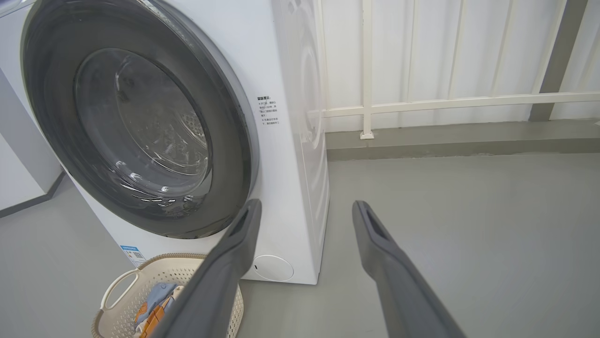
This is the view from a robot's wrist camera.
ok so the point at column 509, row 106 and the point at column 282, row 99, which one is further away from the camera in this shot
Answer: point at column 509, row 106
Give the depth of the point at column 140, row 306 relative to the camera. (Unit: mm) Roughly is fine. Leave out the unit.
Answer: 550
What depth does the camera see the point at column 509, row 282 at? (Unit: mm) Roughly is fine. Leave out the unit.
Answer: 538
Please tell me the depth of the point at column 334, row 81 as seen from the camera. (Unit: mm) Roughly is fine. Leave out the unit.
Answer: 1171
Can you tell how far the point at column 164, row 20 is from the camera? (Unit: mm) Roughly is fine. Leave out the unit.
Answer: 302
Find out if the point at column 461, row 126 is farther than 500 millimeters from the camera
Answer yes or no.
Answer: yes
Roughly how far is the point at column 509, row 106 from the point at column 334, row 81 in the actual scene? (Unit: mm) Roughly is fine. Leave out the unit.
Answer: 917
